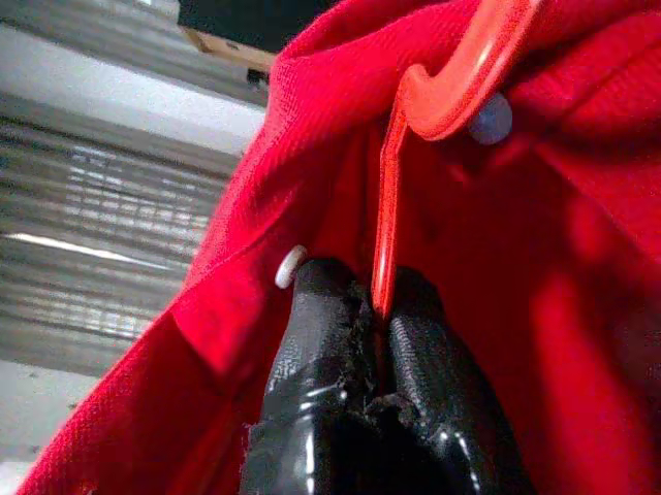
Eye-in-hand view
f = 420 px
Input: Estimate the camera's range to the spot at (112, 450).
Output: About 9.4 cm.
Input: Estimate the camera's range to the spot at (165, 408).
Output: About 10.2 cm.
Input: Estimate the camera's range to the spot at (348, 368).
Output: About 6.0 cm.
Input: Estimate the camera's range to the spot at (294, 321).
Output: About 7.2 cm.
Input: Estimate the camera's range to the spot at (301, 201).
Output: About 9.1 cm.
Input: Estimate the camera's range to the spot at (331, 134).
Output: About 8.2 cm.
